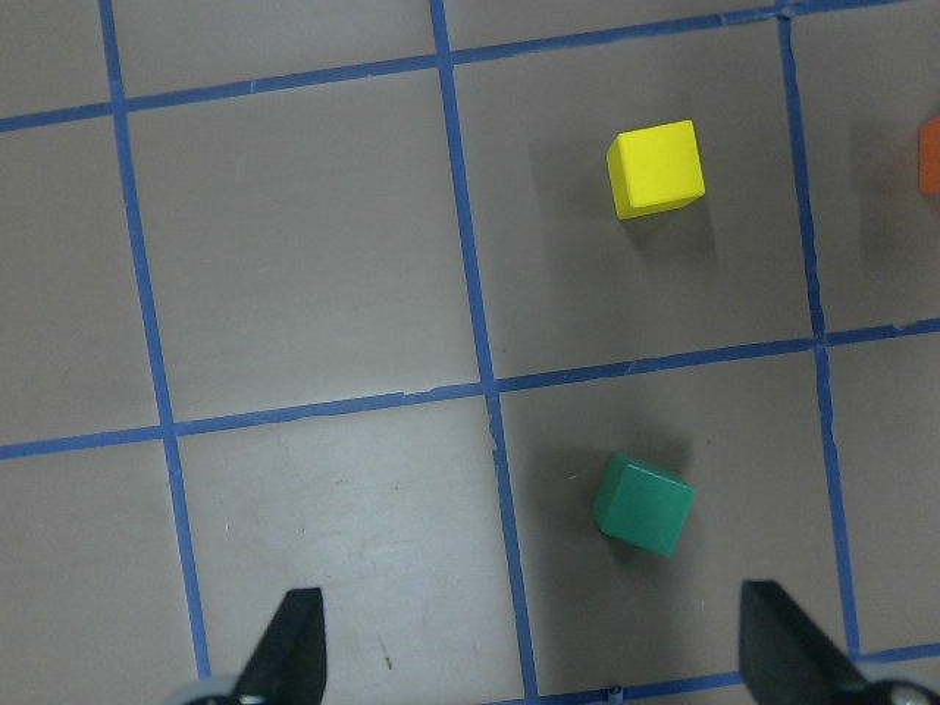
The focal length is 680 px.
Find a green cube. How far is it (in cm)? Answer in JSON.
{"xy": [645, 504], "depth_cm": 44.6}
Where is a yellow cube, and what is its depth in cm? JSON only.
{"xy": [655, 168], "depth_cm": 43.9}
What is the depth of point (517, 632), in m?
0.502
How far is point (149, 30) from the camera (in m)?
0.490
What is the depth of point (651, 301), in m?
0.492
